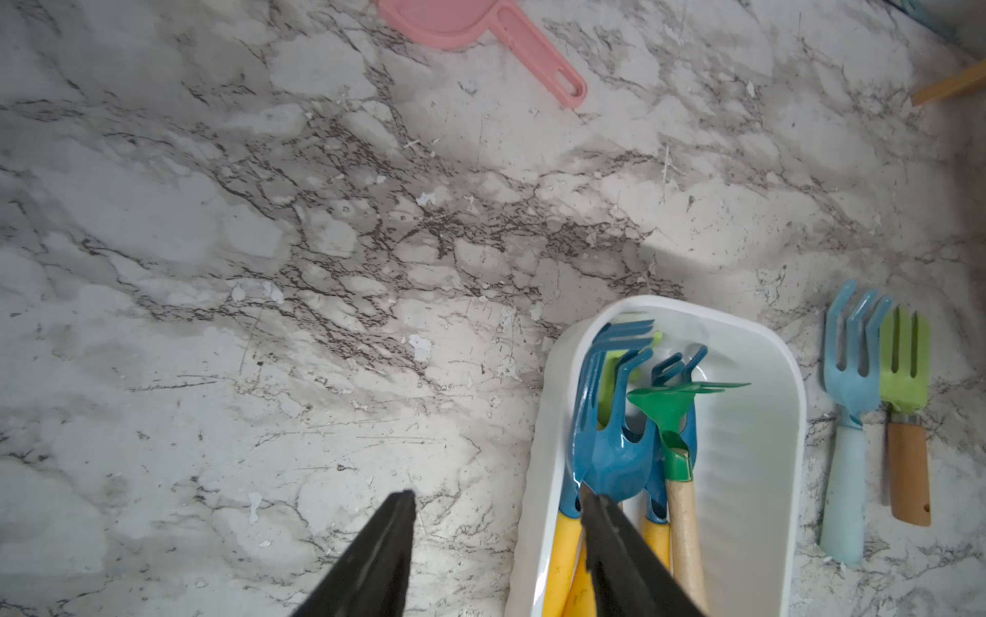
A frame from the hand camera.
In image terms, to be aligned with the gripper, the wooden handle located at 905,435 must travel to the left.
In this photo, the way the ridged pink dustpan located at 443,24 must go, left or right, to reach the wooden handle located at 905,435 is right.
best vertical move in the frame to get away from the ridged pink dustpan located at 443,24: down
